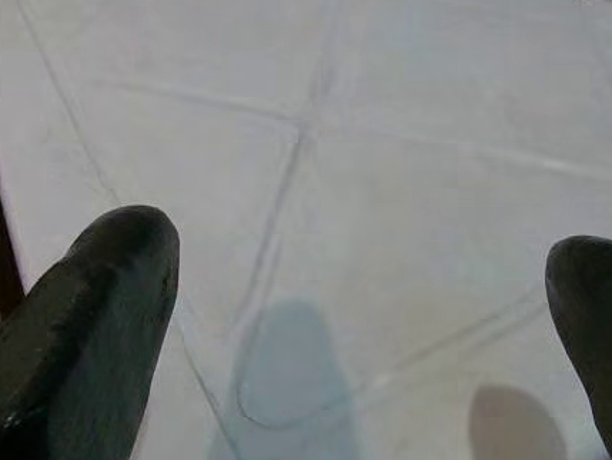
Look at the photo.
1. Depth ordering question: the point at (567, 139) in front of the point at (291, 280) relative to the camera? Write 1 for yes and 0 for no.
0
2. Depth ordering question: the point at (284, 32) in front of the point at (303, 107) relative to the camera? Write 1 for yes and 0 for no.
0
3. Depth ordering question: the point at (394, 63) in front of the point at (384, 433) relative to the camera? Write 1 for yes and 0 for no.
0
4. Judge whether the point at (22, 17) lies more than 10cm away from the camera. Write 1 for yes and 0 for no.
1
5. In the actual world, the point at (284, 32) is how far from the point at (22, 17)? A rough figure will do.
13cm
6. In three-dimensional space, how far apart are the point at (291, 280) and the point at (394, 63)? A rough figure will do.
12cm
